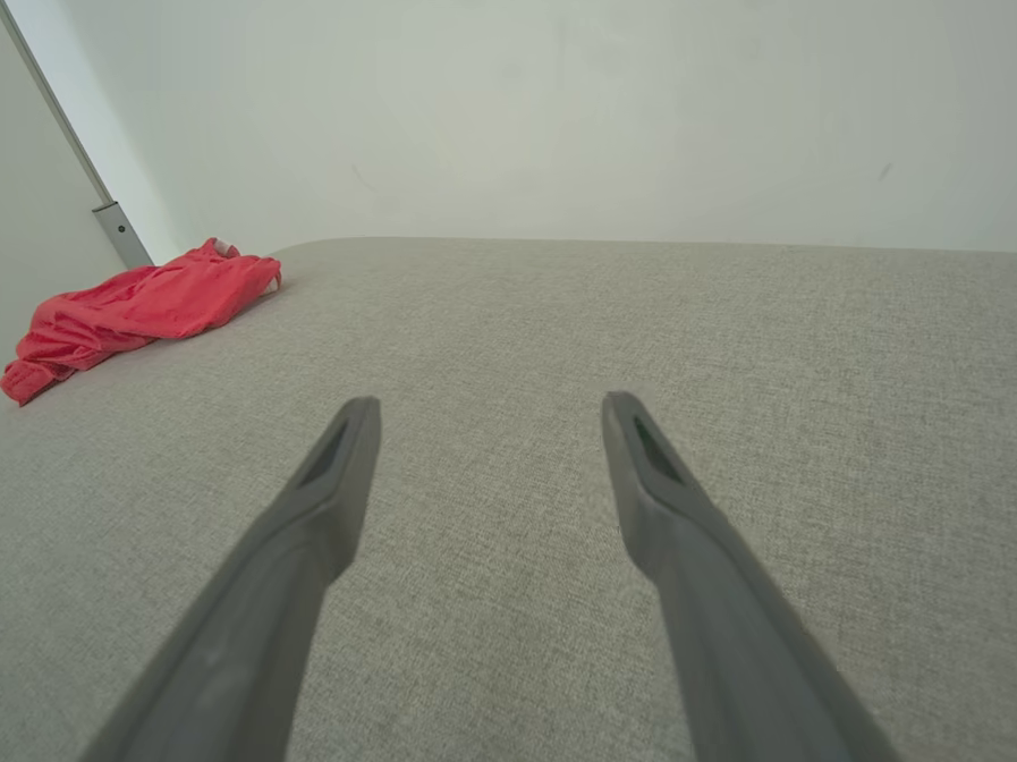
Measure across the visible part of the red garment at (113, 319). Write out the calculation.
Physical span ≈ 20.4 cm
Endpoints: (18, 358), (271, 257)
Apparent span = sqrt((271 - 18)^2 + (358 - 257)^2) = 272 px
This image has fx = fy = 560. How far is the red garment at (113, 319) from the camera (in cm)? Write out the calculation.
Depth = focal length * physical span / apparent span = 560 * 20.4 / 272 = 42.0 cm
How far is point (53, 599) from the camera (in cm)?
22.2
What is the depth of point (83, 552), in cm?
23.9
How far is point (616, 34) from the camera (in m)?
0.475
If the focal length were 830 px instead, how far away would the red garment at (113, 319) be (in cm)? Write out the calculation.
Depth = focal length * physical span / apparent span = 830 * 20.4 / 272 = 62.2 cm
